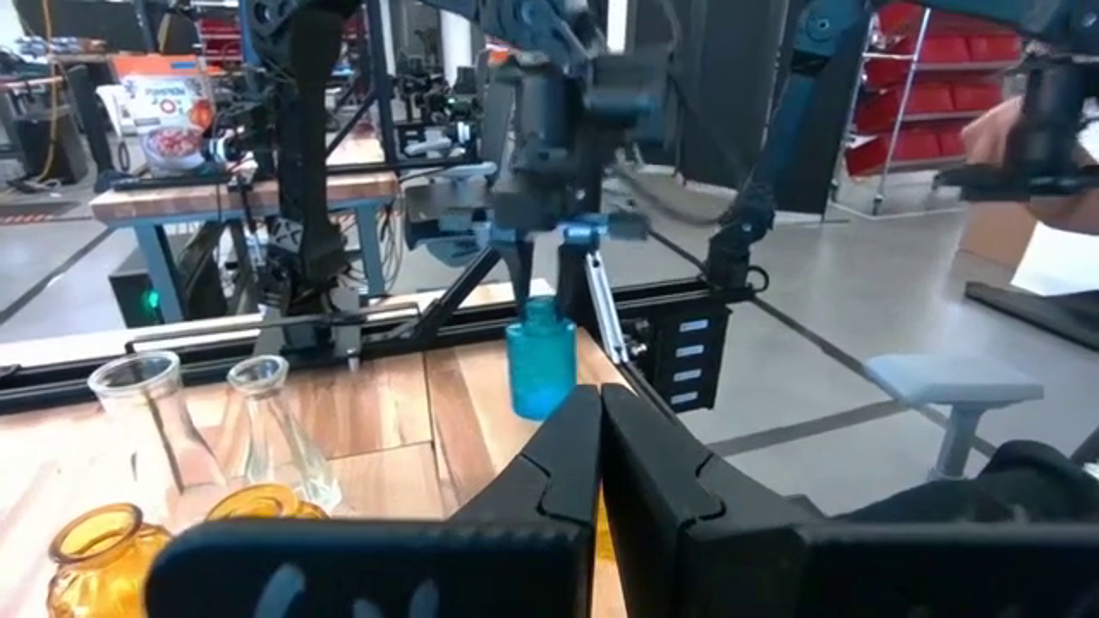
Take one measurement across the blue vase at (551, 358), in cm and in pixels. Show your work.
Physical span ≈ 7.3 cm
Edge pixels: (509, 358), (576, 358)
Span in the image = 576 − 509 = 67 px
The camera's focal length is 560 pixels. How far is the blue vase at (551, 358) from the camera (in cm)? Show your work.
Depth = focal length × physical span / span in the image = 560 × 7.3 / 67 = 61.0 cm
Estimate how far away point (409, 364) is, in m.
0.696
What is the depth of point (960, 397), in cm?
78.6
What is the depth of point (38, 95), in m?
4.556
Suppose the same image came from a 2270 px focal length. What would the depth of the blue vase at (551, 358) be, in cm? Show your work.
Depth = focal length × physical span / span in the image = 2270 × 7.3 / 67 = 247.3 cm
